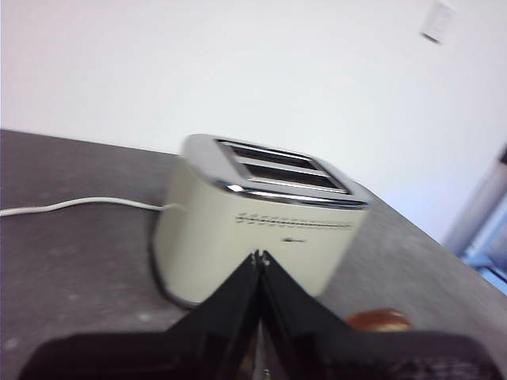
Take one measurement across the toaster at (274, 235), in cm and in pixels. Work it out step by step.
Actual size ≈ 24.4 cm
Edge pixels: (163, 211), (345, 251)
Size in the image = √((345 − 163)² + (251 − 211)²) = 186 px
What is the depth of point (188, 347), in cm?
5.4
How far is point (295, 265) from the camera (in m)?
0.450
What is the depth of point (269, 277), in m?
0.107
